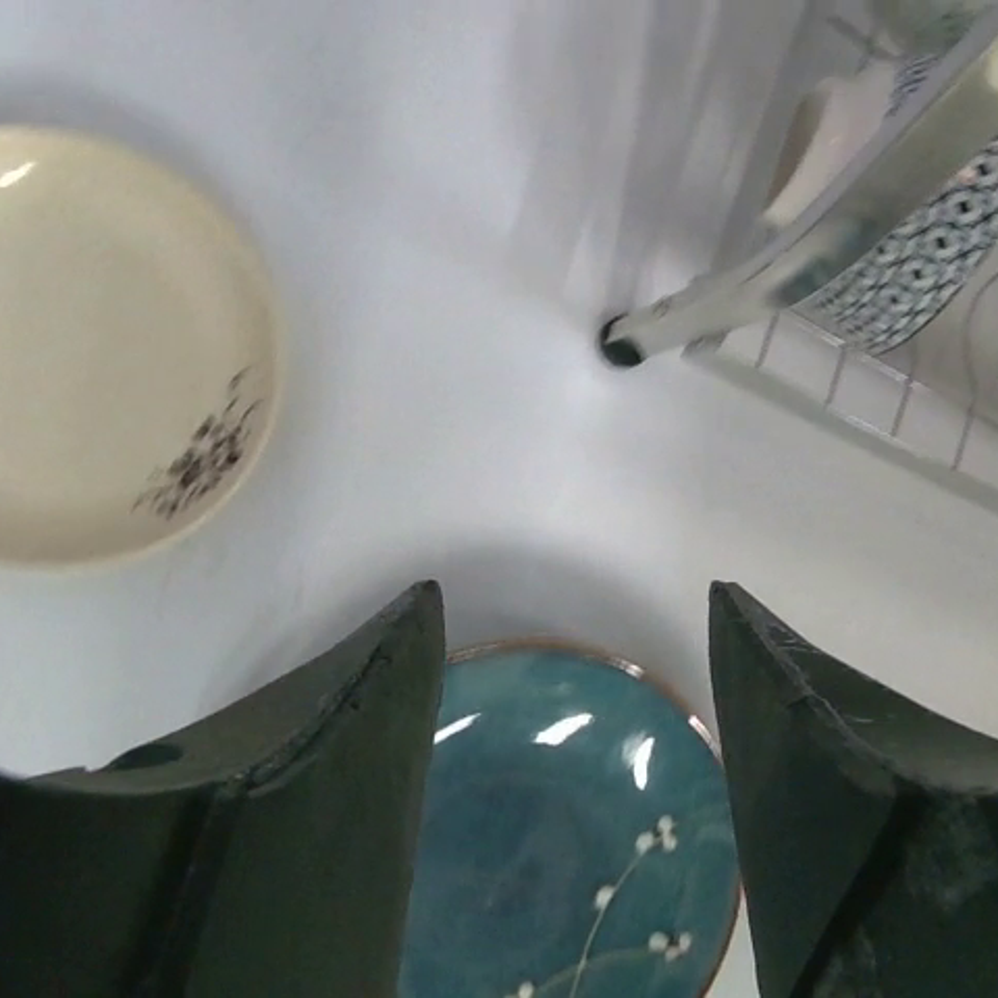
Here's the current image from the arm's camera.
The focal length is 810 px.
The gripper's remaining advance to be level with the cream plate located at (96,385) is 14 cm.
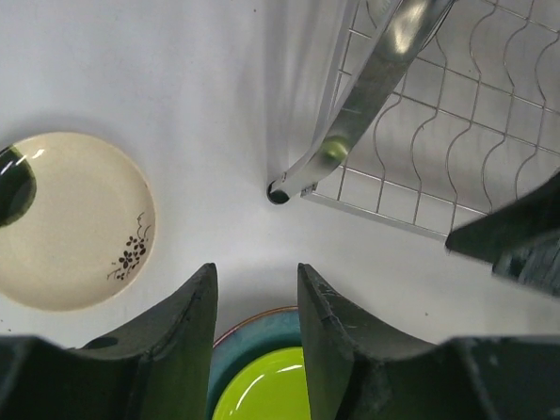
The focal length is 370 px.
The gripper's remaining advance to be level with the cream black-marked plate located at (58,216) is 13 cm.
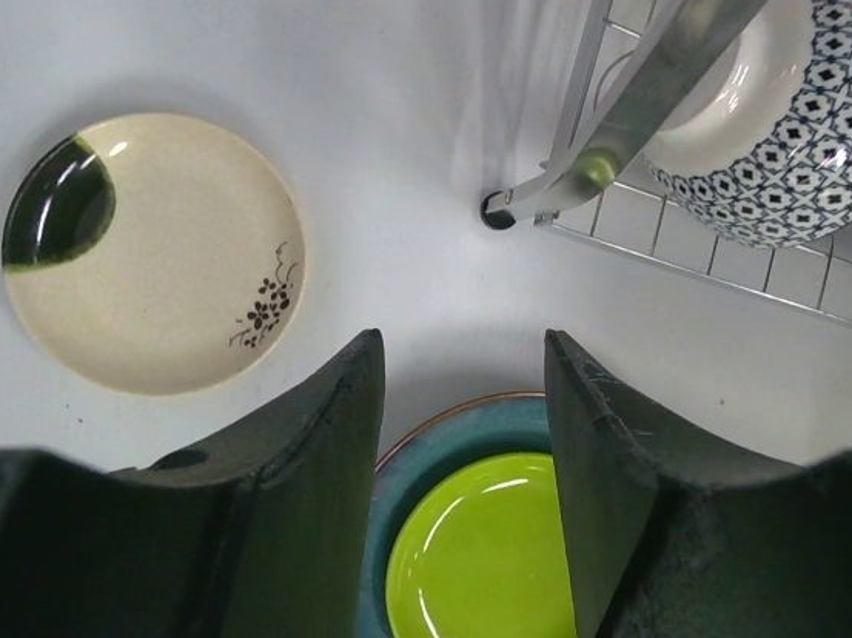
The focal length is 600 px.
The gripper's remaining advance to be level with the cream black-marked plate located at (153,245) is 14 cm.
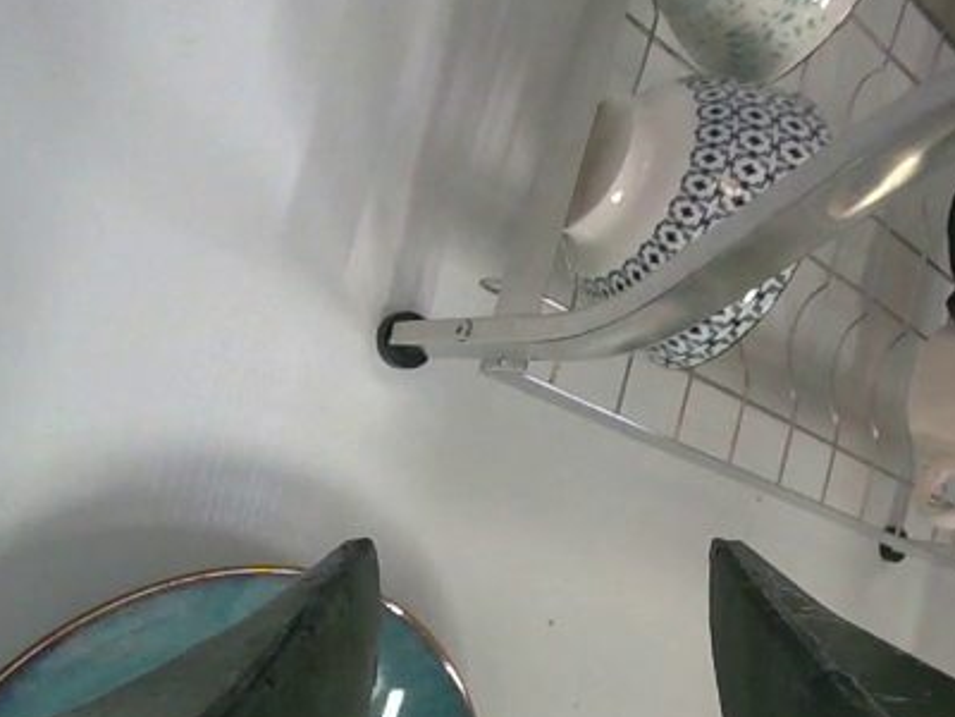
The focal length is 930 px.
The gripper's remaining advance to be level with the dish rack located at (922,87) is 11 cm.
